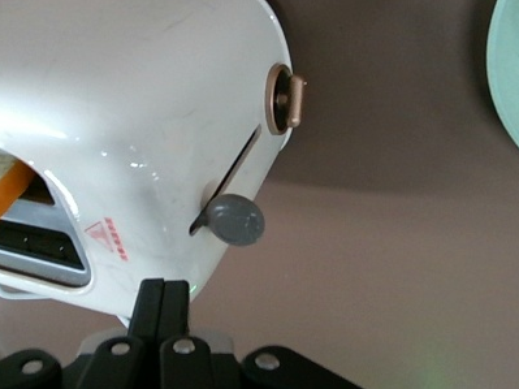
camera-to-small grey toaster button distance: 198 millimetres
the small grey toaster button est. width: 25 millimetres
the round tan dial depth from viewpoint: 275 millimetres
